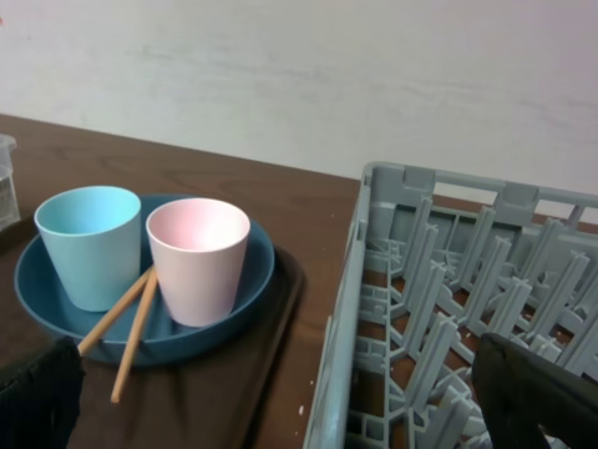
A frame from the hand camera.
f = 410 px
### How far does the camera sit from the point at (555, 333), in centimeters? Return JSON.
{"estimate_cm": 36.3}

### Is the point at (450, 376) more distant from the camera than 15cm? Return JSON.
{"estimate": true}

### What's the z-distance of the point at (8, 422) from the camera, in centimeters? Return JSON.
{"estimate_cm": 6.6}

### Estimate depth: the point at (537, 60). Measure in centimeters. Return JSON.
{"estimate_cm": 49.0}

